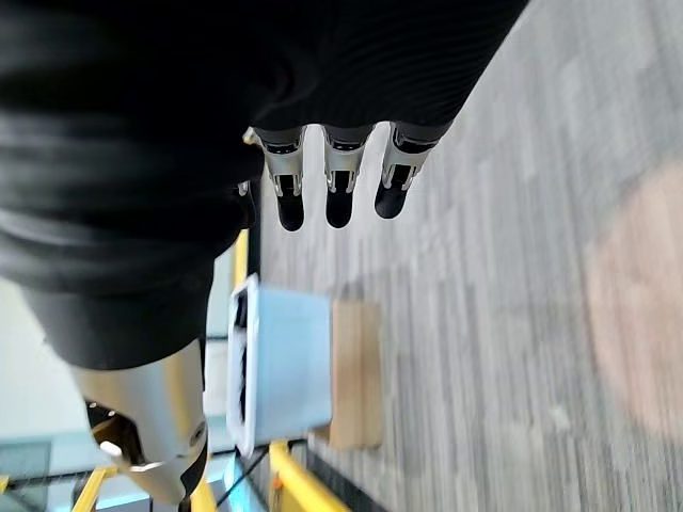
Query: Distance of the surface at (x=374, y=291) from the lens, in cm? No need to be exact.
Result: Roughly 107 centimetres
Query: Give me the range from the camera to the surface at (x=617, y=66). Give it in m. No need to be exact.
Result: Roughly 0.51 metres
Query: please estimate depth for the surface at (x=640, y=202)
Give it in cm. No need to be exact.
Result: Roughly 48 centimetres
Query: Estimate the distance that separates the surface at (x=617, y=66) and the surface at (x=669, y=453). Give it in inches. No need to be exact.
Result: Roughly 22 inches
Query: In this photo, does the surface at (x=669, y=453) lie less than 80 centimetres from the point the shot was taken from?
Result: Yes
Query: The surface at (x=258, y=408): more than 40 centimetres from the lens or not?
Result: Yes
